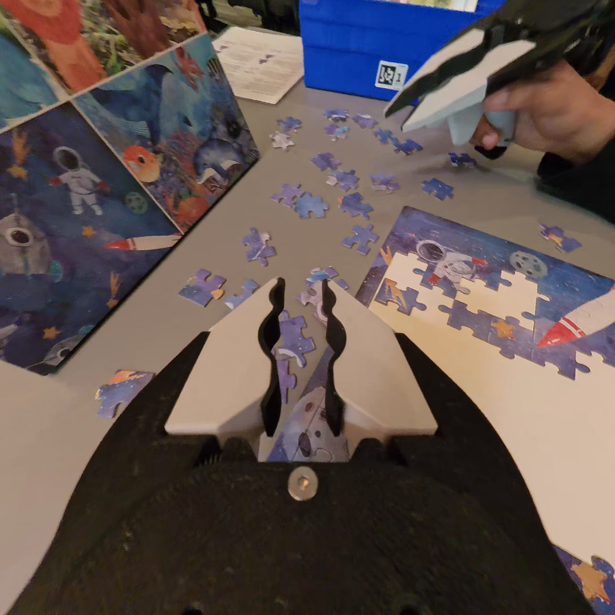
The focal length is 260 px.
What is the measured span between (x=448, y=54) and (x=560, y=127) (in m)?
0.128

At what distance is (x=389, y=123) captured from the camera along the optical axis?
37.4 cm

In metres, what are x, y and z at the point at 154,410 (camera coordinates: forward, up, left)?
(0.068, -0.027, 0.040)

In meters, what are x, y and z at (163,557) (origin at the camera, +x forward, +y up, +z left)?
(0.041, -0.040, 0.023)

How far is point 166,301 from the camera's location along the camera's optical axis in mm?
215

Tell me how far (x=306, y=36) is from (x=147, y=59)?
0.284m

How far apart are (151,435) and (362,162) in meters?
0.353

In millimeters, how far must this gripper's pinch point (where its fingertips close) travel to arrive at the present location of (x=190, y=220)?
167

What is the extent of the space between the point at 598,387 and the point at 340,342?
22.1 centimetres

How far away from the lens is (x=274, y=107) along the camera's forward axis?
38.8 cm

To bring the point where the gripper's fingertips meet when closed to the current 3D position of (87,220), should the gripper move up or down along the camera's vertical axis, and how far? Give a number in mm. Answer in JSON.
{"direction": "up", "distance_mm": 47}

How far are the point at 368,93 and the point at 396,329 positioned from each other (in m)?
0.408

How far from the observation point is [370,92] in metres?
0.404

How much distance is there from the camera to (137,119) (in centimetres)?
20.2

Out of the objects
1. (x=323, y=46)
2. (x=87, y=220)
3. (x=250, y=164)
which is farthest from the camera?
(x=323, y=46)

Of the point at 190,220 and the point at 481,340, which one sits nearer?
the point at 481,340

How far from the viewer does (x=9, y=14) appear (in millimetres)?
143

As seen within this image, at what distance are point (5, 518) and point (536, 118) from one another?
0.494 meters

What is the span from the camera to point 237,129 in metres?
0.283

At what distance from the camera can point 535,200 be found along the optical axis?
0.295 metres

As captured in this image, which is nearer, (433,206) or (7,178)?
(7,178)

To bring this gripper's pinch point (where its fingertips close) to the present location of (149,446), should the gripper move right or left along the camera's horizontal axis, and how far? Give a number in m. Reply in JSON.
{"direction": "left", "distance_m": 0.037}

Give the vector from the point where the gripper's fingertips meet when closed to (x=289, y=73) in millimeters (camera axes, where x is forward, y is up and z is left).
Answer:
(292, 389, 31)

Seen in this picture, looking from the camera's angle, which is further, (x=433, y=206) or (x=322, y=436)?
(x=433, y=206)

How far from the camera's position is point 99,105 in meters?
0.181

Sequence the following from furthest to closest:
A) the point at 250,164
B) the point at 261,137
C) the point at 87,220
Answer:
the point at 261,137 → the point at 250,164 → the point at 87,220

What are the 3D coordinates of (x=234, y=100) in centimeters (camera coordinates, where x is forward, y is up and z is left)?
(27.4, 22.0, 7.8)
